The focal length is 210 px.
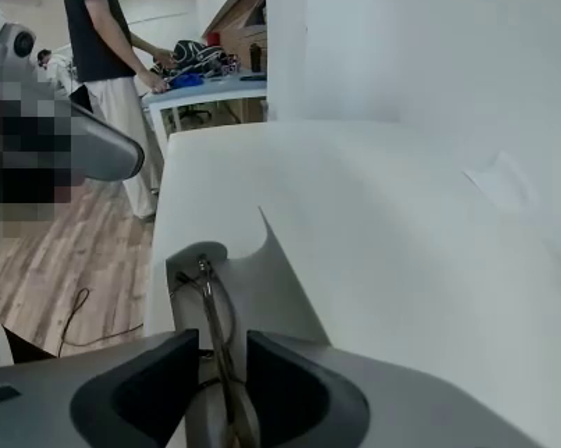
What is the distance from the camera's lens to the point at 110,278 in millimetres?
851

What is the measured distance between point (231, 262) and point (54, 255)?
1.550 meters

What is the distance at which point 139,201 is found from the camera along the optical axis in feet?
3.675

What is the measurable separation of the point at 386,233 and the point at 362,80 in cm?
63.2

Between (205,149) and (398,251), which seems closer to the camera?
(398,251)

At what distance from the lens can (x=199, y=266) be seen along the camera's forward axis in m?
0.160

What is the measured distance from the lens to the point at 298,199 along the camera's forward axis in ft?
0.808

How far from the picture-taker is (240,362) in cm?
12.4

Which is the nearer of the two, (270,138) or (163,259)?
(163,259)

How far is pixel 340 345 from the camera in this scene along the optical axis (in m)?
0.137

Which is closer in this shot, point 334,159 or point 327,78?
point 334,159

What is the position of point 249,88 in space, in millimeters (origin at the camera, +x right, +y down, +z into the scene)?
(-127, -690, 957)

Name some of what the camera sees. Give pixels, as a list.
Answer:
- person [106,10]

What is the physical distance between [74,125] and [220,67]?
152.6 centimetres

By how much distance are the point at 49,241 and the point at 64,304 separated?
2.084ft

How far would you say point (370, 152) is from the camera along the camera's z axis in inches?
14.52

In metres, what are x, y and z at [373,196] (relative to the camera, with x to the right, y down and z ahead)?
(0.120, -0.034, 0.269)

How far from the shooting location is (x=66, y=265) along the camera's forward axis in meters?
0.832
